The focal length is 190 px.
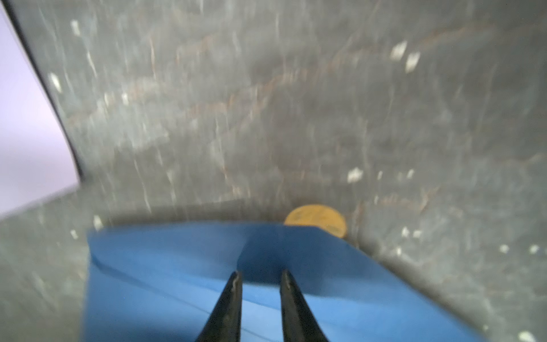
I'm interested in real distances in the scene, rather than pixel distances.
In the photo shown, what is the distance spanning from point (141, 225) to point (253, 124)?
0.077 m

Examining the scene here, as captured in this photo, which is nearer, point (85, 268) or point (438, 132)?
point (438, 132)

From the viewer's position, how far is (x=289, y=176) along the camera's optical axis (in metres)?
0.093

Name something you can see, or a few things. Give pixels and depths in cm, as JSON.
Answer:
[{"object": "round gold seal", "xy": [316, 221], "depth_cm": 9.5}]

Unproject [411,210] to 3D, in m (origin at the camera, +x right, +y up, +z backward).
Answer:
(0.071, -0.018, -0.092)

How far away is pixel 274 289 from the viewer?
10.0 centimetres

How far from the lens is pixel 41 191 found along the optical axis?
0.331 feet

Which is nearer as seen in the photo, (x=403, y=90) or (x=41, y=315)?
(x=403, y=90)

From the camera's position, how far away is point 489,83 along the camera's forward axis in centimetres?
8.2

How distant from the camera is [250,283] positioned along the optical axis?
100 mm

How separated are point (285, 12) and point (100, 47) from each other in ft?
0.283

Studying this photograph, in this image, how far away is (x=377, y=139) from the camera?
0.088 meters

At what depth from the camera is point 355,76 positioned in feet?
0.278

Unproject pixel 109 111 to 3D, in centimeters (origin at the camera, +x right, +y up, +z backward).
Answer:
(-7.5, 2.8, -9.3)

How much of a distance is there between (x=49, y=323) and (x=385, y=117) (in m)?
0.215

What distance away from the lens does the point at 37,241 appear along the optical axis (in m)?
0.106

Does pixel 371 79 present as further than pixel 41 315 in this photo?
No
